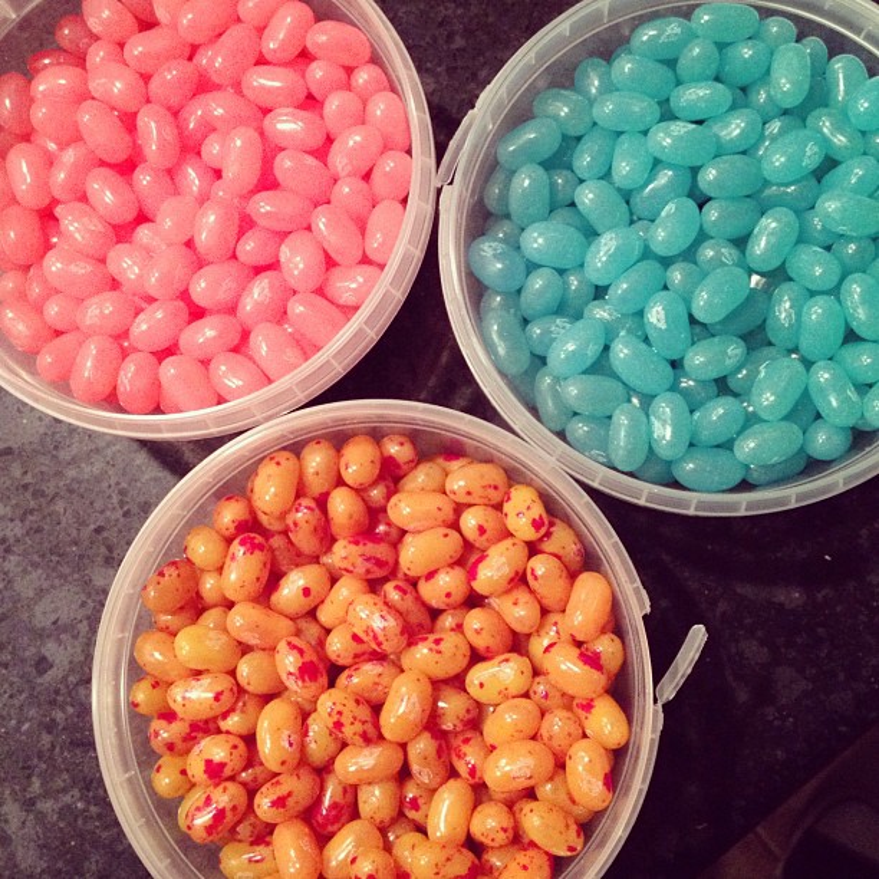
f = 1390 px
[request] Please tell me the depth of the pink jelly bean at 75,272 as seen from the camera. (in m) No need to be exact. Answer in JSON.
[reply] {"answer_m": 0.35}
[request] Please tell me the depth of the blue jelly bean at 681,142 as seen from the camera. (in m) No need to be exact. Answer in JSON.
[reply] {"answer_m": 0.34}
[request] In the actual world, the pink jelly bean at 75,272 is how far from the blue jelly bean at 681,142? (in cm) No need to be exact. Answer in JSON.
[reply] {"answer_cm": 15}
